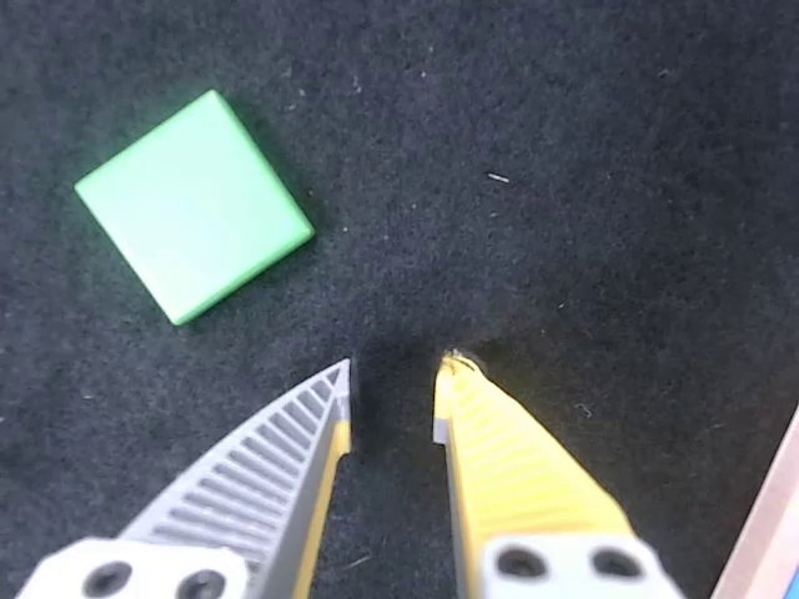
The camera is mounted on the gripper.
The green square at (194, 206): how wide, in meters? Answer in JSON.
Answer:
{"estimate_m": 0.035}
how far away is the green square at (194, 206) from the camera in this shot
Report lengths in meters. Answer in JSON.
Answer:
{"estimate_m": 0.114}
